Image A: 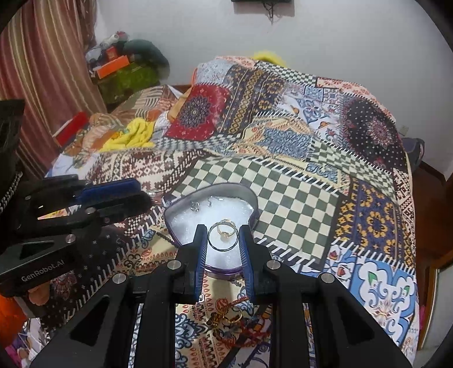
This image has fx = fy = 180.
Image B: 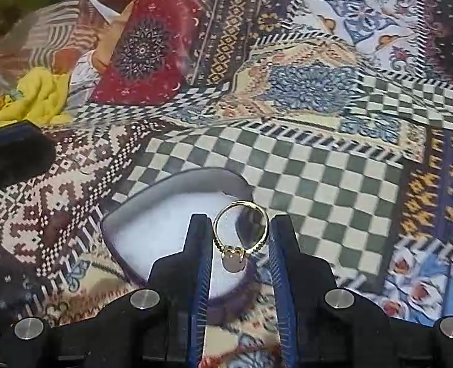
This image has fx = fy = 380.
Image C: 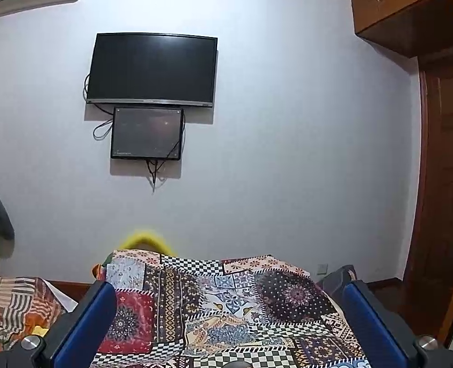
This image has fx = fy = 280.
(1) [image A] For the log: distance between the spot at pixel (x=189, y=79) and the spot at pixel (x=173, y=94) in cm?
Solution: 76.2
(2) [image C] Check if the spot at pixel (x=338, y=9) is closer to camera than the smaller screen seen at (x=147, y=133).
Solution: no
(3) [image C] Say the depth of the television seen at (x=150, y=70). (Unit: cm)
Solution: 146.3
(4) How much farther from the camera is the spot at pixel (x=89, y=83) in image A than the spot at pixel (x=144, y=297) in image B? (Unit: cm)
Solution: 105.9
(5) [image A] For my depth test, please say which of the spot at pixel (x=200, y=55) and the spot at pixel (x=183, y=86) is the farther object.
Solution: spot at pixel (x=200, y=55)
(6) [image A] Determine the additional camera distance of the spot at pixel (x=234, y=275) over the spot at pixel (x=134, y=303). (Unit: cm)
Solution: 10.9
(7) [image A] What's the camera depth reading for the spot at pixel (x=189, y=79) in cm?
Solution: 142.9
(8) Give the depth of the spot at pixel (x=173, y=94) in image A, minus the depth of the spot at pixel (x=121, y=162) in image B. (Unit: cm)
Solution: 52.2
